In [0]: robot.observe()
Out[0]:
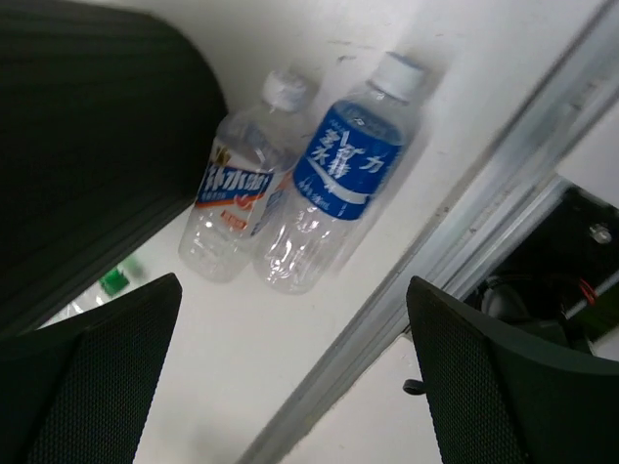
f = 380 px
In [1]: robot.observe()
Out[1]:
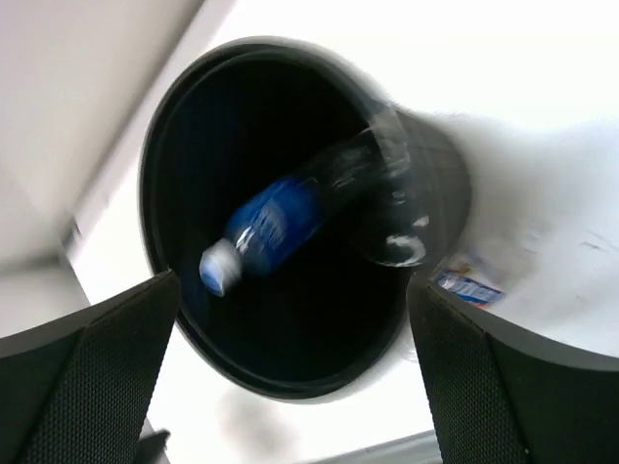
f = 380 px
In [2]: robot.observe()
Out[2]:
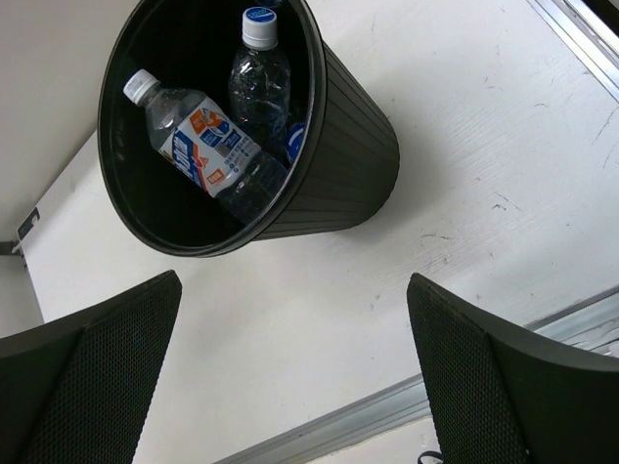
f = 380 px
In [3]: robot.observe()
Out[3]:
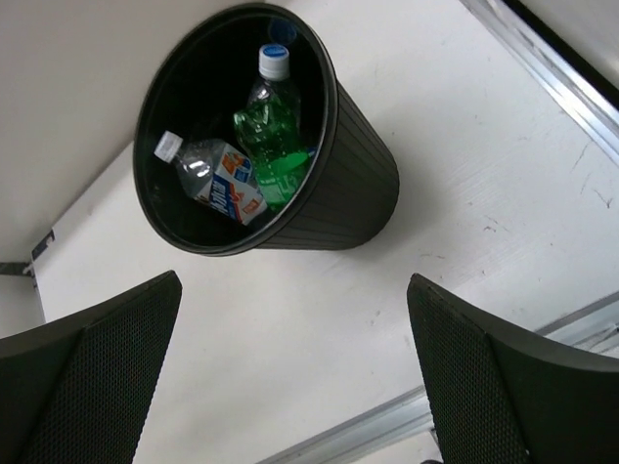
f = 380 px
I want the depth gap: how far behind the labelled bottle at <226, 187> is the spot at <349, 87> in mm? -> 177
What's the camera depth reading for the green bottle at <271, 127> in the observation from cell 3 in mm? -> 389
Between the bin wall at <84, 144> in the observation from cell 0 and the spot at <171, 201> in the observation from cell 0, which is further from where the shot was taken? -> spot at <171, 201> in the observation from cell 0
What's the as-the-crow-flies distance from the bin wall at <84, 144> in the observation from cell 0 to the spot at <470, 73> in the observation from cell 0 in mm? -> 252
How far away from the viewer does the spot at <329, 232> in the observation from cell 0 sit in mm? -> 307
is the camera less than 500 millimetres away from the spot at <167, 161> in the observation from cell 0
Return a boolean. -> true
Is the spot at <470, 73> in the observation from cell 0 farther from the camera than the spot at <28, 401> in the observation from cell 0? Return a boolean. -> true
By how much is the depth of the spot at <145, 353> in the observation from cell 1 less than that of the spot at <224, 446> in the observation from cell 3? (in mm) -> 509
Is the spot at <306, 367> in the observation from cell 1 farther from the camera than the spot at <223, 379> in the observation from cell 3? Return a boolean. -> false
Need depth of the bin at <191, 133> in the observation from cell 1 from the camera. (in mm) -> 317
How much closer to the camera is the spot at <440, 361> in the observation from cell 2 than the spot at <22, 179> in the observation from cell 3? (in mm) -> 685
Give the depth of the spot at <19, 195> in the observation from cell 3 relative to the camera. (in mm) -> 828
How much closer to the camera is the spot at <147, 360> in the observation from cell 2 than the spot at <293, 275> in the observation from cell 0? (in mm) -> 223
